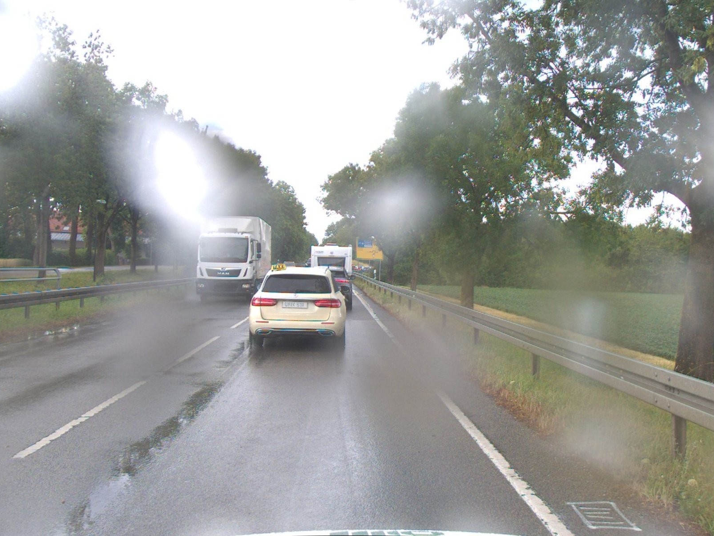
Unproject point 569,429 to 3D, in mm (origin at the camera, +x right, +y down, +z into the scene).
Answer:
(1960, 1413, 6678)

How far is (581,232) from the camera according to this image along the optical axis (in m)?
27.7

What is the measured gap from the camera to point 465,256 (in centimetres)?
2784

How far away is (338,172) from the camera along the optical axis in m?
69.4

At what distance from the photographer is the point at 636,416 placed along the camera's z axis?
7303mm

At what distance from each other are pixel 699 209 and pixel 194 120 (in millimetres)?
43247

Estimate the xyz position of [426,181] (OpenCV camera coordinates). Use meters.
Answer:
(2.87, -3.38, 29.67)

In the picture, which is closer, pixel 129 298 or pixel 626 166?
pixel 626 166

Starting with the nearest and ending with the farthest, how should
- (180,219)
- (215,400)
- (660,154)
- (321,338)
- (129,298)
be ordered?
(215,400)
(660,154)
(321,338)
(129,298)
(180,219)

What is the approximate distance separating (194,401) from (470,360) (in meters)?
4.91

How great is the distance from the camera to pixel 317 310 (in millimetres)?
12718

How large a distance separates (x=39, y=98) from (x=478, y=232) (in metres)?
23.0

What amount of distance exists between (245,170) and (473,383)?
51195mm

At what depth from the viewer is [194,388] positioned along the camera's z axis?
882 centimetres

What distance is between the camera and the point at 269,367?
10.9 meters

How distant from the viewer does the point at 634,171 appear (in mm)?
10423

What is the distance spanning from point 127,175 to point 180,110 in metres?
9.42

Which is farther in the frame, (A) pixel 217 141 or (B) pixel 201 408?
(A) pixel 217 141

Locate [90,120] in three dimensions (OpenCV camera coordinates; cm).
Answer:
(-1431, -754, 3850)

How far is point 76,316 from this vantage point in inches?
765

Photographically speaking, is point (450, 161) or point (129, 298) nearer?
point (450, 161)

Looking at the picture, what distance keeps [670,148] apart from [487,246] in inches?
626

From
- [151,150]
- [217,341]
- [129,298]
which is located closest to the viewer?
[217,341]
